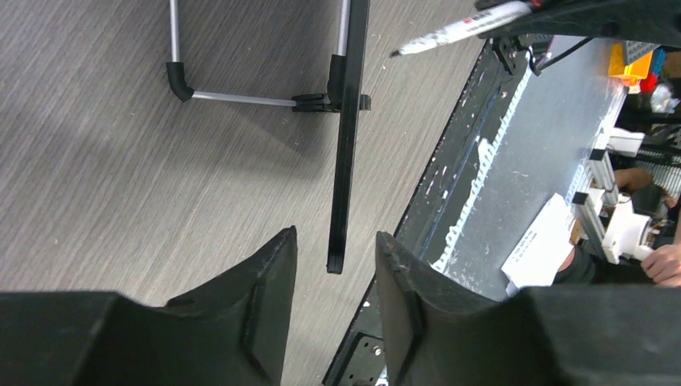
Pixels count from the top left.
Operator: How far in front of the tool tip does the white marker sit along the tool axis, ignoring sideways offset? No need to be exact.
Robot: around 12 centimeters
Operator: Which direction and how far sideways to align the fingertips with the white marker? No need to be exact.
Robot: right: 9 centimeters
